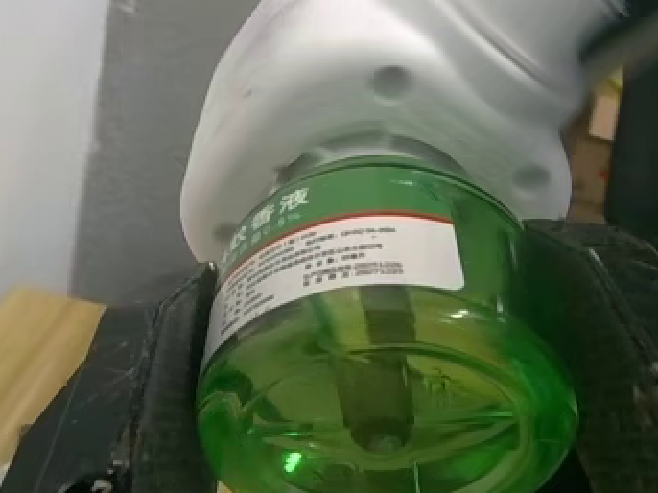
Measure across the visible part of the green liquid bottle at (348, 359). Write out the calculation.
Physical size ≈ 3.7 cm
Edges: (198, 407), (518, 306)
Size in pixels = sqrt((518 - 198)^2 + (407 - 306)^2) = 336 px
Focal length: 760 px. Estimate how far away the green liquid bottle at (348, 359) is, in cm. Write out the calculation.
Depth = focal length * physical size / size in pixels = 760 * 3.7 / 336 = 8.4 cm
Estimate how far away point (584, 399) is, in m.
0.084
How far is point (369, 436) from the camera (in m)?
0.089
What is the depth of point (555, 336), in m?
0.088
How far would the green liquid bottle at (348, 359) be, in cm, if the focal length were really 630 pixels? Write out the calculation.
Depth = focal length * physical size / size in pixels = 630 * 3.7 / 336 = 6.9 cm
